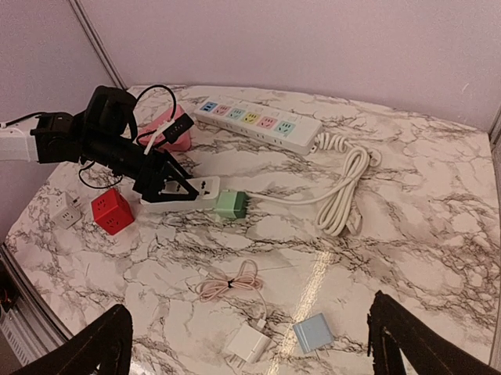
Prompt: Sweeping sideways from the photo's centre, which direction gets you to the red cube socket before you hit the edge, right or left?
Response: left

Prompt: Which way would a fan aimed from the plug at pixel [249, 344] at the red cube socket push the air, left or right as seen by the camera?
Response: left

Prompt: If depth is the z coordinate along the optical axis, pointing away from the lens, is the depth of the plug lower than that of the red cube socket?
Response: yes

